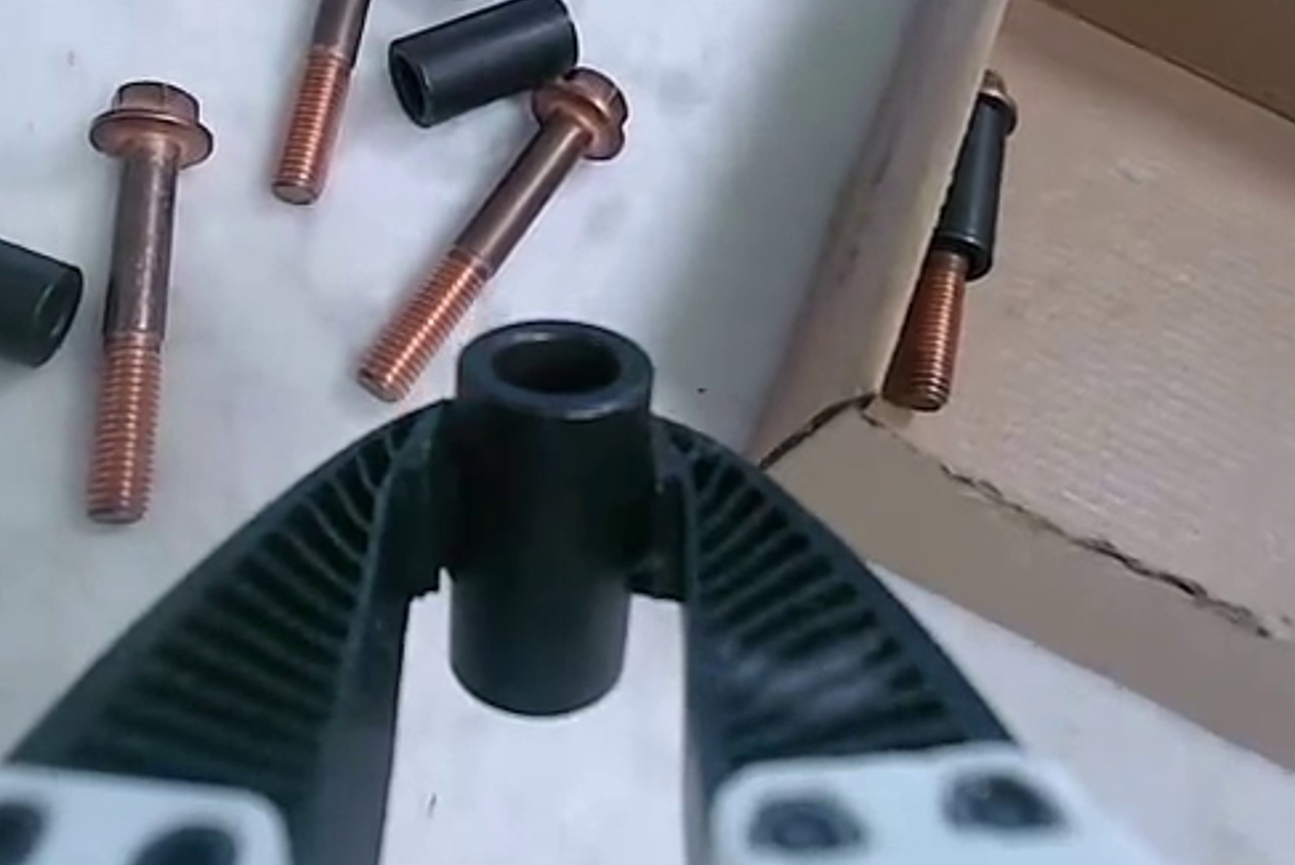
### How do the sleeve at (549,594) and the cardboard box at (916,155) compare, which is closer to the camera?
The sleeve.

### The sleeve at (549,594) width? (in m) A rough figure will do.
~0.02 m.

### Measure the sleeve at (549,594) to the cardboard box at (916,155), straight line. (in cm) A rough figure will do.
~12 cm.

